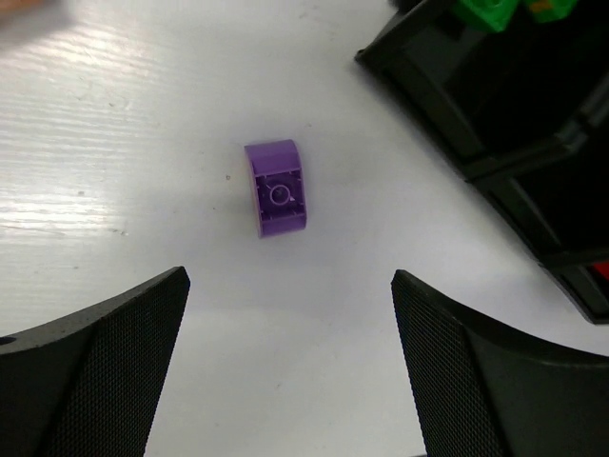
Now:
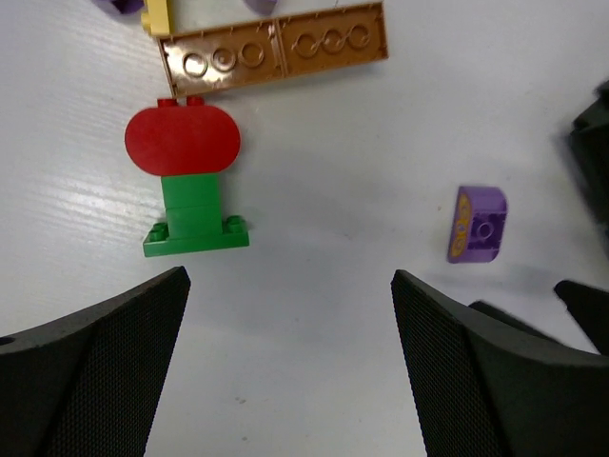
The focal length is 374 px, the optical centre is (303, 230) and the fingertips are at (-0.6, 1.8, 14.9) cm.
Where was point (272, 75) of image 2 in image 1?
out of view
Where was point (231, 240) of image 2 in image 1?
out of view
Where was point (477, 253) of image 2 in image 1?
[280, 222]
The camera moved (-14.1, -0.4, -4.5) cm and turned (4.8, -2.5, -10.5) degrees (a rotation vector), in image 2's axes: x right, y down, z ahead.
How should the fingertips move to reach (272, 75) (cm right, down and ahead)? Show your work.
Same point in image 1: out of view, so can't triangulate
Depth by eye ≈ 21.3 cm
Right of the camera = (x − centre x) × depth / focal length = (272 − 303) × 21.3 / 374 = -1.8 cm
Down from the camera = (y − centre y) × depth / focal length = (75 − 230) × 21.3 / 374 = -8.8 cm
From the fingertips = (right, down, depth) − fingertips = (-1.8, -8.8, 21.3) − (-0.6, 1.8, 14.9) = (-1.2, -10.6, 6.4) cm
Between the fingers? no
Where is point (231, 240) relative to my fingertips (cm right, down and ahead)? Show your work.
Same point in image 1: out of view, so can't triangulate
Depth by eye ≈ 23.4 cm
Right of the camera = (x − centre x) × depth / focal length = (231 − 303) × 23.4 / 374 = -4.5 cm
Down from the camera = (y − centre y) × depth / focal length = (240 − 230) × 23.4 / 374 = 0.6 cm
From the fingertips = (right, down, depth) − fingertips = (-4.5, 0.6, 23.4) − (-0.6, 1.8, 14.9) = (-3.9, -1.2, 8.5) cm
Between the fingers? no
